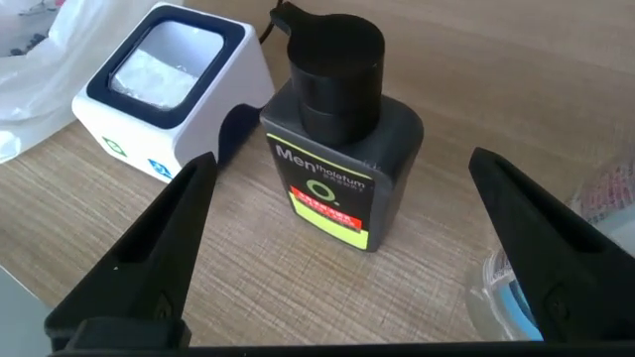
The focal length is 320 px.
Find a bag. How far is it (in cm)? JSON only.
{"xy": [63, 35], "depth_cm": 23.8}
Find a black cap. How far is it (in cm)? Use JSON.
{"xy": [335, 48], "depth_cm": 10.5}
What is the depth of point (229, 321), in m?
0.194
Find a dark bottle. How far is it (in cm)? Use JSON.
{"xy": [344, 134], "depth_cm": 11.9}
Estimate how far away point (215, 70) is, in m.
0.208
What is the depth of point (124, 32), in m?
0.278
